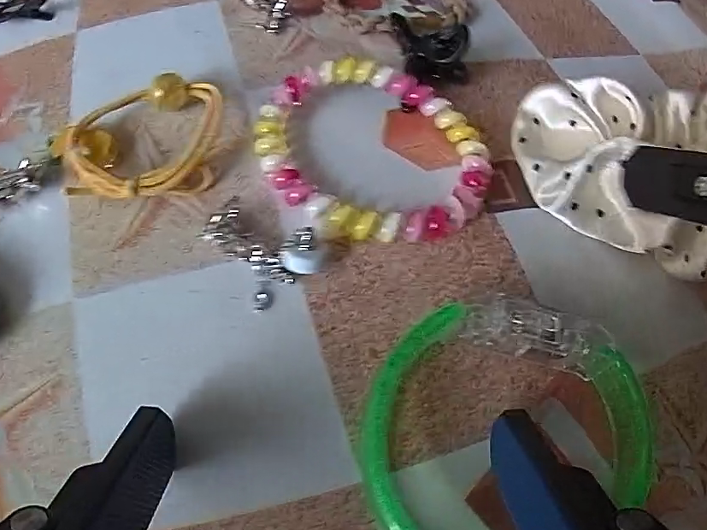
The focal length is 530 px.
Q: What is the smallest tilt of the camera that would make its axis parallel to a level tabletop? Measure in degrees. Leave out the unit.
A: 60
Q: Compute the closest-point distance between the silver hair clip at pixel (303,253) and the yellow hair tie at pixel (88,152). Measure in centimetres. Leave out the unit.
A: 1.1
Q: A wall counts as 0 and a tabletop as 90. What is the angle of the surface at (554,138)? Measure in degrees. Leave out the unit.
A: 46
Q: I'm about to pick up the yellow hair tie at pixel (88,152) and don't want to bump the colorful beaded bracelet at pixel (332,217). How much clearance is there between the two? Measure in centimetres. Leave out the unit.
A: 1.1
